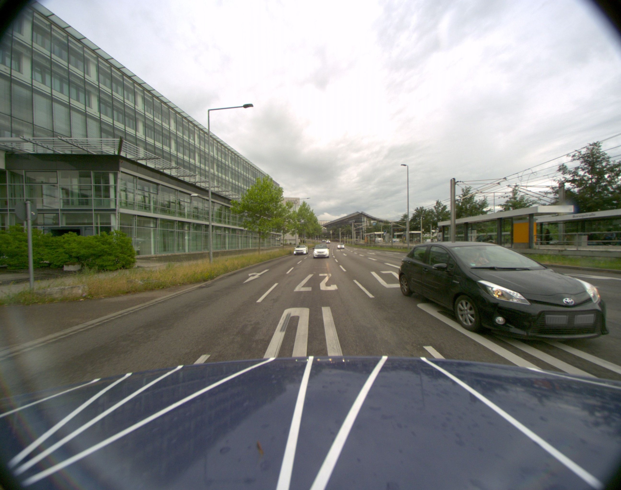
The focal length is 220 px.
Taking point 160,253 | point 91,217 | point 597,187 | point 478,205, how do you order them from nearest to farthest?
point 91,217, point 160,253, point 597,187, point 478,205

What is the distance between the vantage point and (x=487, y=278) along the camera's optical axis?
3820 millimetres

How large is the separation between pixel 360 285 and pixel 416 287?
344 cm

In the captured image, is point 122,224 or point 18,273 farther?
point 122,224

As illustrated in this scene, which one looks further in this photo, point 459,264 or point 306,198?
point 306,198

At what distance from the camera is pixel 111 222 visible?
62.0 feet

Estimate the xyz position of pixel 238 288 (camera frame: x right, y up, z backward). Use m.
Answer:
(-2.96, -1.66, -8.77)

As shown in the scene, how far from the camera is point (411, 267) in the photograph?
18.8 feet

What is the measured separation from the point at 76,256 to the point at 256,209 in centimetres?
1718

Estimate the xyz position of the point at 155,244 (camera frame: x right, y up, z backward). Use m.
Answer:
(-16.45, 0.36, -23.02)

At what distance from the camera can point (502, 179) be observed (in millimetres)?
19849

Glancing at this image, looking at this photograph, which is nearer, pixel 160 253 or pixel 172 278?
pixel 172 278

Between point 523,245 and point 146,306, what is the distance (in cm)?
2098

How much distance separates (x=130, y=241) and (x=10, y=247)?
5079 millimetres

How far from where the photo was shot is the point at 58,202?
1820 cm

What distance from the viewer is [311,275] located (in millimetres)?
11806

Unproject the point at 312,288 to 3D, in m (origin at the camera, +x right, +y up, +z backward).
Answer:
(0.03, -1.58, -8.39)

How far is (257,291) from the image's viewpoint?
826 cm

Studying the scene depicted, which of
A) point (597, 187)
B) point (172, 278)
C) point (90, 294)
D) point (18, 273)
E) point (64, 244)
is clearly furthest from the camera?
point (597, 187)

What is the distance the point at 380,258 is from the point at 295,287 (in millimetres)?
13552

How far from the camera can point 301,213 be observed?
5187cm

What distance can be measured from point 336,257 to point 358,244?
45969 mm

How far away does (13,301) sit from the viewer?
6.17 m
